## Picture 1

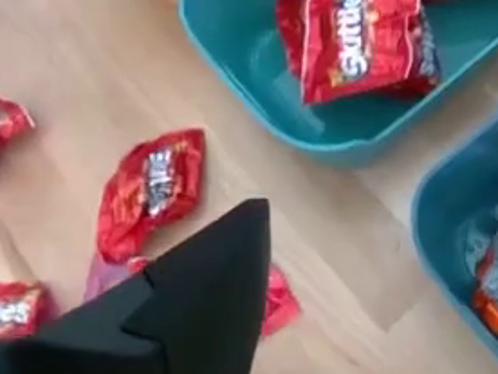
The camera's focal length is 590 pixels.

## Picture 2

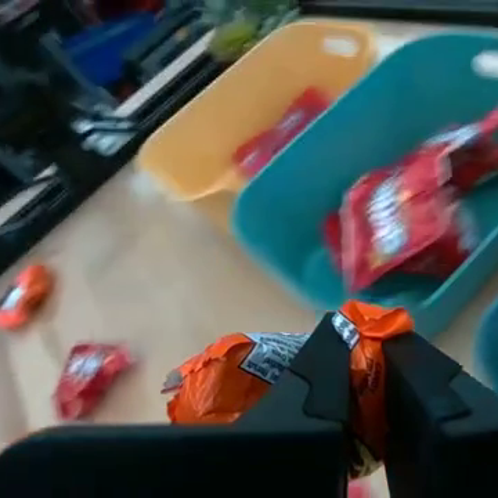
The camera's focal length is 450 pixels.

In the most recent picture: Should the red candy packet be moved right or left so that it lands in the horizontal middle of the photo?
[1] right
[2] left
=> 1
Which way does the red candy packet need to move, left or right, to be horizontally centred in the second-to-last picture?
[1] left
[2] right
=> 2
